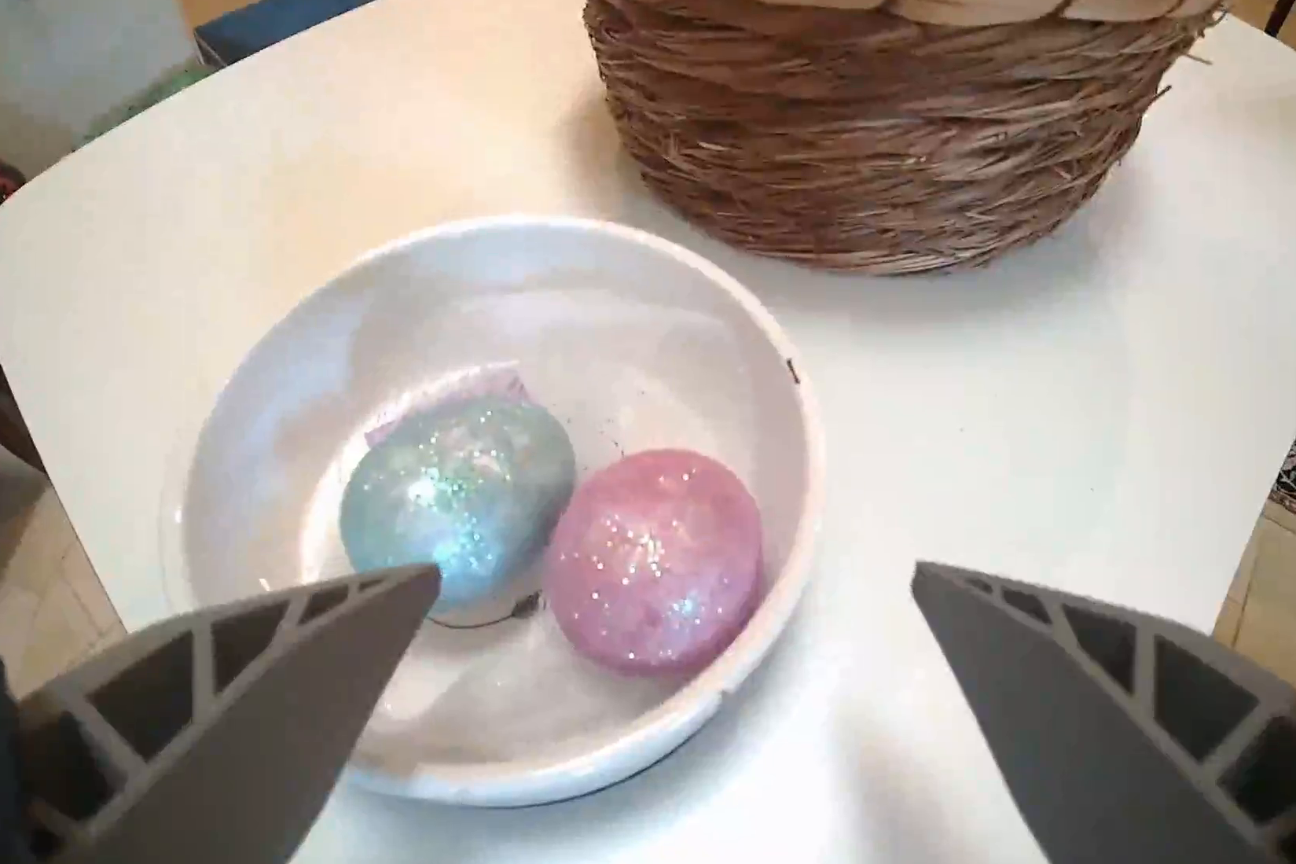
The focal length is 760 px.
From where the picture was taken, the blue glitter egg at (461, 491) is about 14.7 centimeters away.
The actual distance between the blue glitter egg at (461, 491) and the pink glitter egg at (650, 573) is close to 4.1 centimeters.
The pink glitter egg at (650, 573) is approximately 4.0 centimeters in width.
